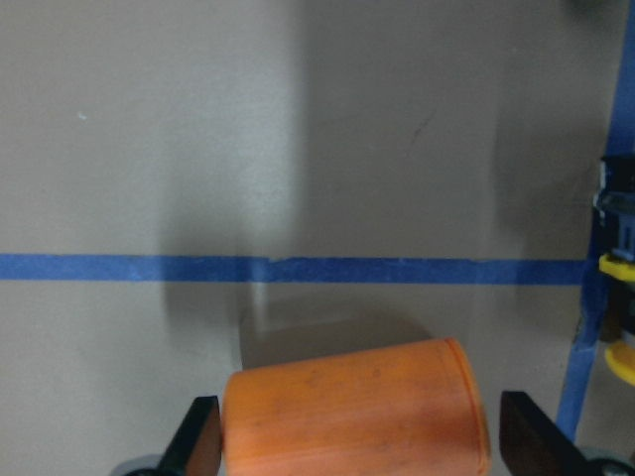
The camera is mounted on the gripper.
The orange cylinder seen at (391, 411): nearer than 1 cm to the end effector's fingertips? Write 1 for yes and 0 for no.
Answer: 0
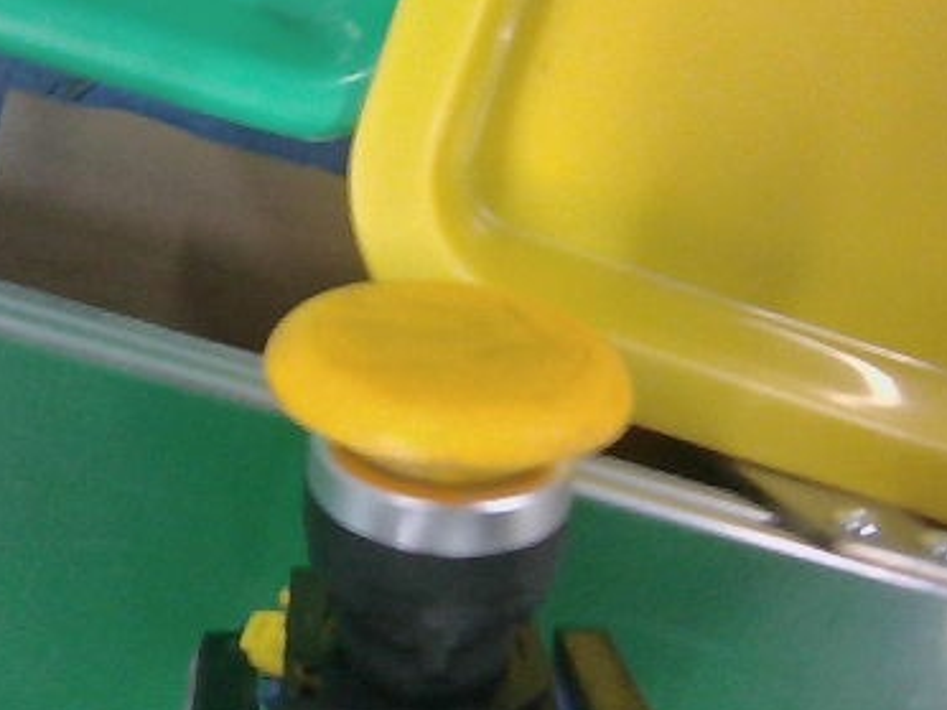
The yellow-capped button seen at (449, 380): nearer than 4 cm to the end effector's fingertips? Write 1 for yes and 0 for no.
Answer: 0
